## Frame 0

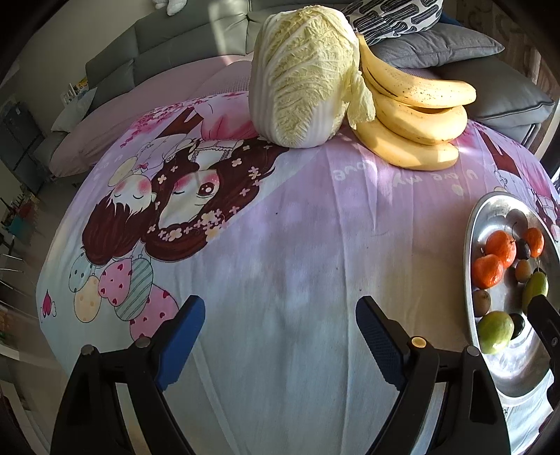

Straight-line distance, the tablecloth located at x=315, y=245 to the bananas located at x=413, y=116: 18.0 cm.
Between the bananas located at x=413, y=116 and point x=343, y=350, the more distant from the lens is the bananas located at x=413, y=116.
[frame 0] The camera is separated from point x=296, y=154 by 24.0 cm.
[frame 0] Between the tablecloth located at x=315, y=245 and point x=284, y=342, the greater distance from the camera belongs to the tablecloth located at x=315, y=245.
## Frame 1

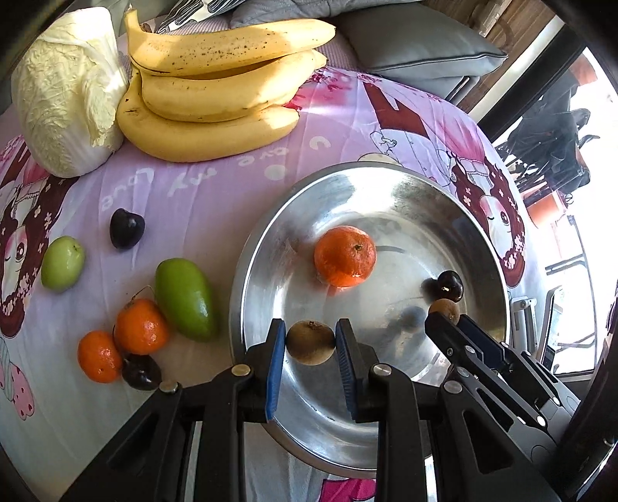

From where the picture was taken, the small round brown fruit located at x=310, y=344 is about 11.4 cm away.
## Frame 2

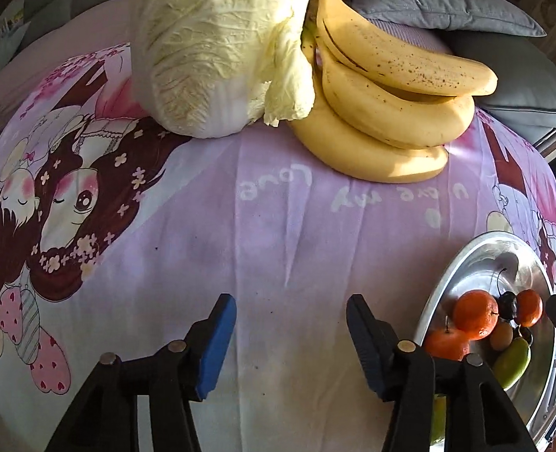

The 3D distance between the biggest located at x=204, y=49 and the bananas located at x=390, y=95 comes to 12.4 cm.
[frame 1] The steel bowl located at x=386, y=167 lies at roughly 17.1 cm from the camera.
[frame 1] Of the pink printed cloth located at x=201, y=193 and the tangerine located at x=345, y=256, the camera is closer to the tangerine.
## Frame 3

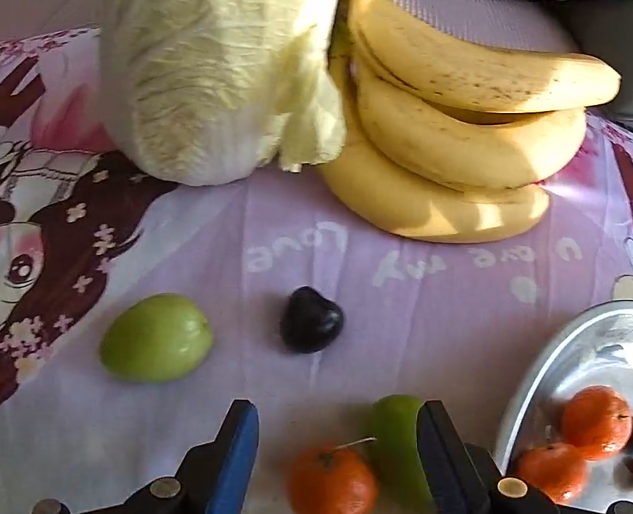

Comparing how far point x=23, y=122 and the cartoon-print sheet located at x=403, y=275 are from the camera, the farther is point x=23, y=122.
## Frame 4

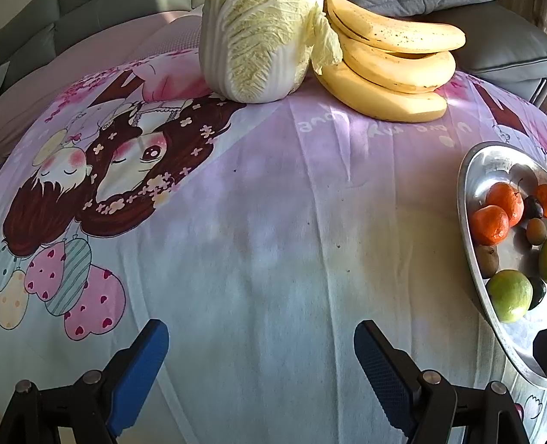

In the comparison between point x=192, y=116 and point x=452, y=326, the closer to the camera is point x=452, y=326.
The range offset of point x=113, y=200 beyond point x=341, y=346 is 7.1 cm.
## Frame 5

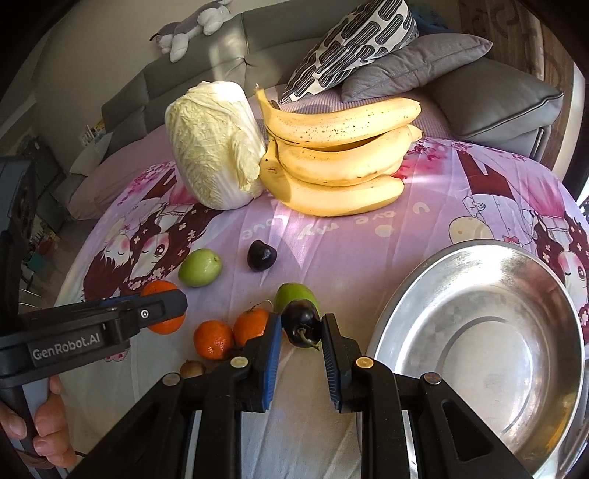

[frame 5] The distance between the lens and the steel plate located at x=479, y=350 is 13.4 cm.
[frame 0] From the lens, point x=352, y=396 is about 12.2 cm away.
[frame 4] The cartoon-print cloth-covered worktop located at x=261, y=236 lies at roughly 18.5 cm from the camera.
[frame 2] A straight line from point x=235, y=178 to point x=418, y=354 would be 15.6 cm long.
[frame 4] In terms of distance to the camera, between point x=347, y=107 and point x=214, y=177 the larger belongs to point x=347, y=107.
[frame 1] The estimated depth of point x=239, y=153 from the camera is 18.4 cm.
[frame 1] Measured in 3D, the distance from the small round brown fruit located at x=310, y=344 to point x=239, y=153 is 16.6 cm.
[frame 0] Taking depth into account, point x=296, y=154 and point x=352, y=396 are 25.1 cm apart.
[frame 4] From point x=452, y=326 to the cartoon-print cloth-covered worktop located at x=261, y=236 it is 15.1 cm.
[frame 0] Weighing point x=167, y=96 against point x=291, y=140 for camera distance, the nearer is point x=291, y=140.
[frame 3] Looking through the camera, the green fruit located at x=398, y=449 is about 14.8 cm away.
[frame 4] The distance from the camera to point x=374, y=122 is 24.5 cm.
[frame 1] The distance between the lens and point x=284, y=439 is 10.5 cm.
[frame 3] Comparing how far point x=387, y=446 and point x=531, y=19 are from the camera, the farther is point x=531, y=19.
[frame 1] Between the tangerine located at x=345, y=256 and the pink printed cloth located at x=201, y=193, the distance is 12.0 cm.
